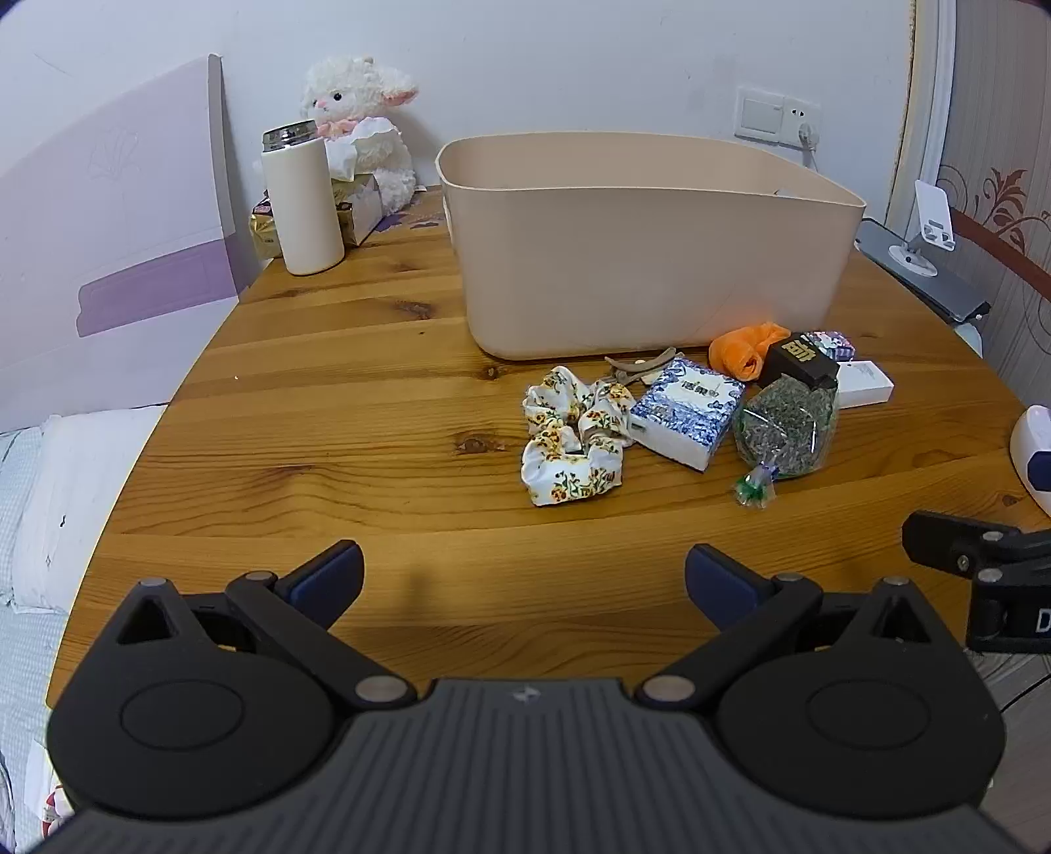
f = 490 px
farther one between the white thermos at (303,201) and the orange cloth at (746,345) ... The white thermos.
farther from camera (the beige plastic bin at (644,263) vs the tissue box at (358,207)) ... The tissue box.
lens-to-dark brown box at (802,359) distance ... 265mm.
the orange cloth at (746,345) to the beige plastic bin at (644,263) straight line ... 85mm.
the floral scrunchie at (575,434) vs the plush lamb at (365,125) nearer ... The floral scrunchie.
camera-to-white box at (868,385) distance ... 273mm.
